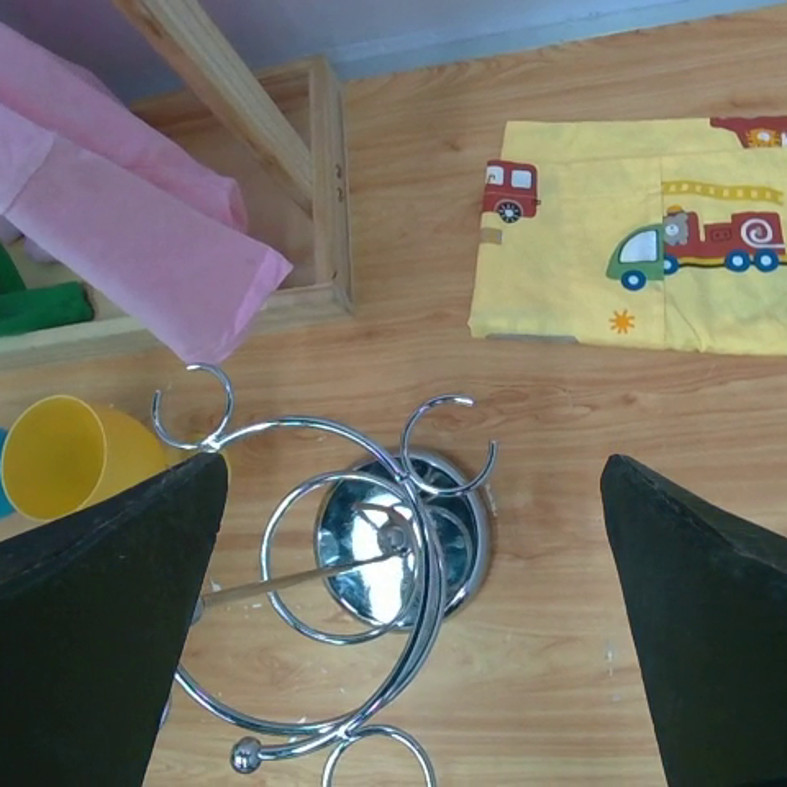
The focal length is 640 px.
sideways move needed to align with the yellow cup in inches?
Left 10.5 in
How far ahead of your fingertips is the yellow cup, counting only the way the gripper faces in inches?
7.4 in
